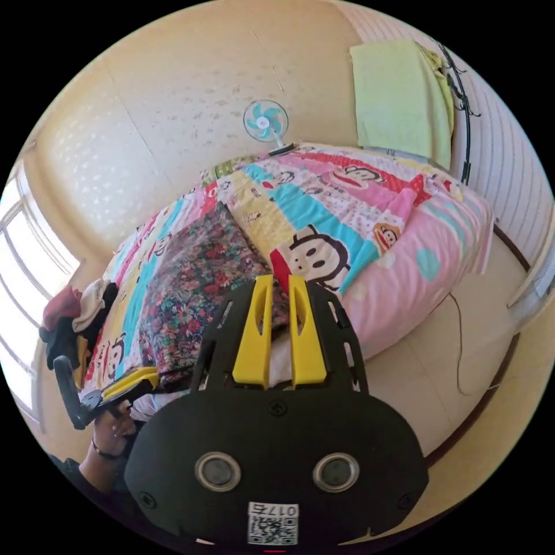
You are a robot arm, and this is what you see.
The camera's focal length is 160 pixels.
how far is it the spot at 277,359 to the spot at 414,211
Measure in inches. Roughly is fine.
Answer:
Roughly 18 inches.
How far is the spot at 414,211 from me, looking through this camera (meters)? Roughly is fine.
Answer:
Roughly 0.29 meters.
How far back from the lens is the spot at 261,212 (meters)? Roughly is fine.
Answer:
Roughly 0.55 meters.
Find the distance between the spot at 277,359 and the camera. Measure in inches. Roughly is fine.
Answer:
Roughly 10 inches.
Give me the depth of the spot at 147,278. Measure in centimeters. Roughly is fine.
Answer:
Roughly 57 centimeters.
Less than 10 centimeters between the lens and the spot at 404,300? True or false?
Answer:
False.
